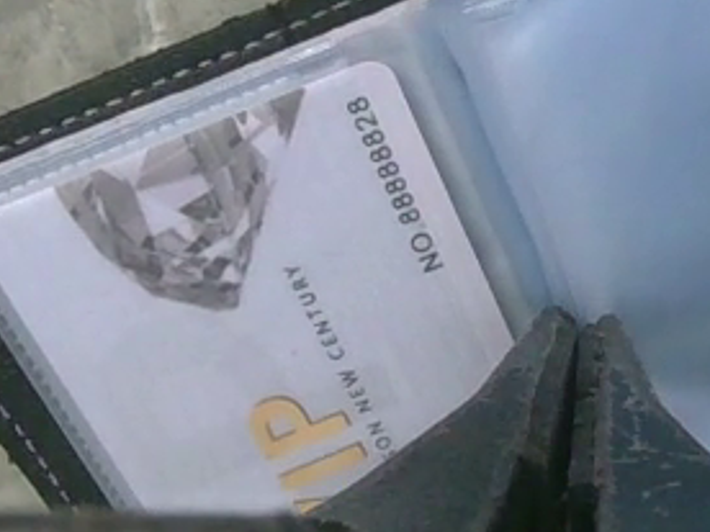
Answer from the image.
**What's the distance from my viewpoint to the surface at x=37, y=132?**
The camera is 0.149 metres from the surface at x=37, y=132.

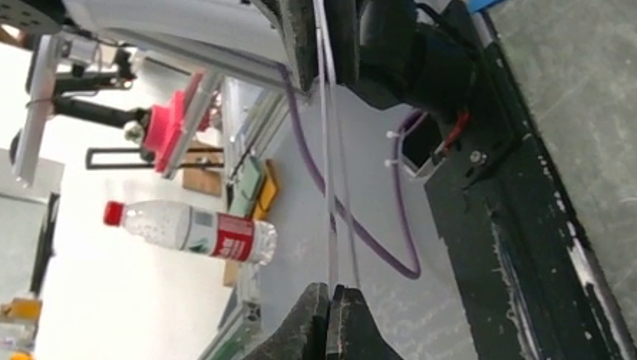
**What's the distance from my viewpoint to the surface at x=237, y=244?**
The camera is 0.853 metres from the surface at x=237, y=244.

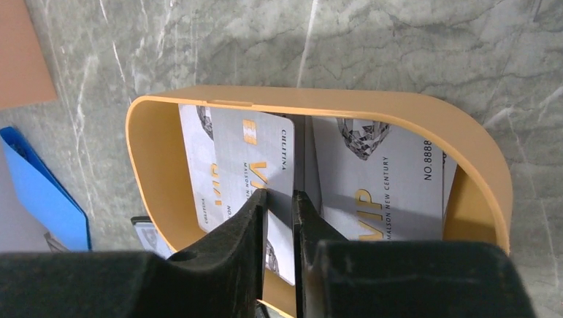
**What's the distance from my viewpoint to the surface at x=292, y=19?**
The camera is 0.142 metres from the surface at x=292, y=19.

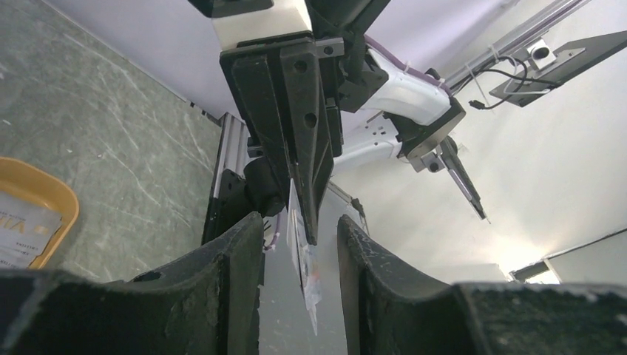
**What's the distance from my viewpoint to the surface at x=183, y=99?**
The camera is 0.698 metres from the surface at x=183, y=99.

